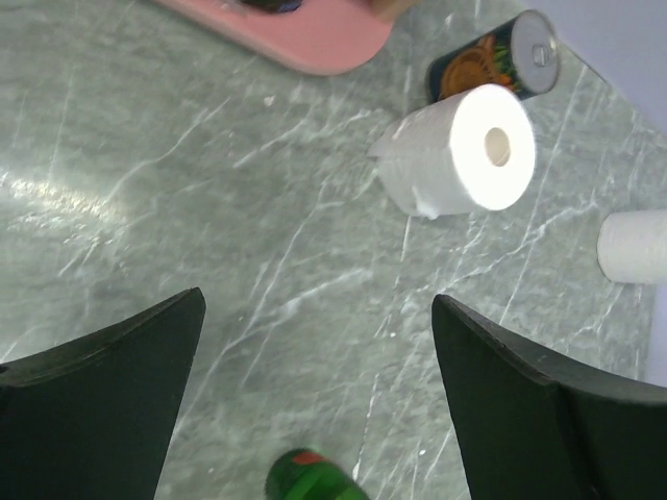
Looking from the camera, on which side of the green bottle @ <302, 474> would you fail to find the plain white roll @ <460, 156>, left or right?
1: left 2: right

1

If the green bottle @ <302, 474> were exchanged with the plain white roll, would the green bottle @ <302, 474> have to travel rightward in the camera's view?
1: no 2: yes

2

